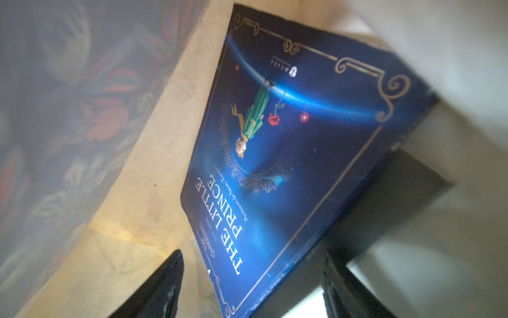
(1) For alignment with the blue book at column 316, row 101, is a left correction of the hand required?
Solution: no
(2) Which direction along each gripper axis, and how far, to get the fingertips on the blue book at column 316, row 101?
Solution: 29 mm right / 72 mm up / 24 mm forward
